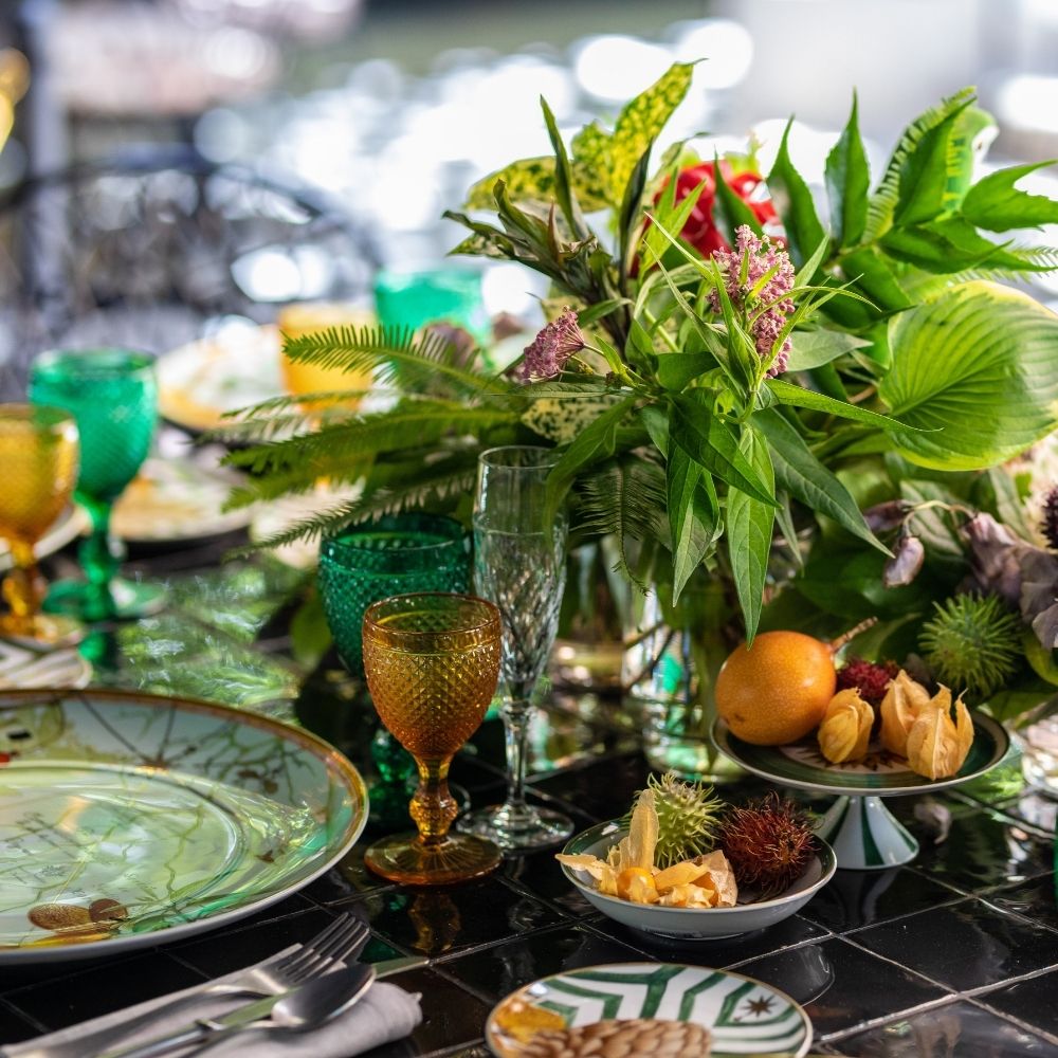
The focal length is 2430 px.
Prompt: Under 240 cm from the camera, the green glass goblet at pixel (371,582)?
(1) Yes (2) No
Response: (1) Yes

Prompt: depth of the footed cake stand
(1) 225 cm (2) 416 cm (3) 66 cm (4) 122 cm
Response: (4) 122 cm

Prompt: What's the range from the camera to the amber glass goblet at pixel (432,721)?
(1) 221 cm (2) 67 cm (3) 122 cm
Response: (3) 122 cm

Prompt: Depth reading at point (572,376)?
(1) 65 cm (2) 123 cm
Response: (2) 123 cm

Prompt: Can you tell how far the green rimmed dish at pixel (693,917) is from the camera?
(1) 114 cm (2) 241 cm
Response: (1) 114 cm

Prompt: Report the depth value at the crystal champagne flute at pixel (526,619).
(1) 245 cm (2) 128 cm
Response: (2) 128 cm

